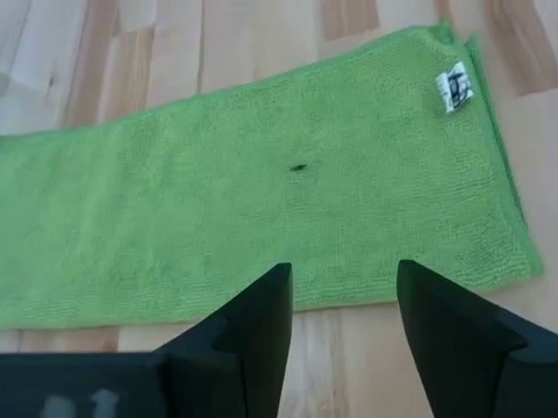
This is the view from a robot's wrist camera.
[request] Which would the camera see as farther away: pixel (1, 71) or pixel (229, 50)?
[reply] Pixel (1, 71).
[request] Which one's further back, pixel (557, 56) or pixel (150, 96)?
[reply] Pixel (150, 96).
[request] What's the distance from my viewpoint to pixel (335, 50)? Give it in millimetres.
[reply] 248 mm.
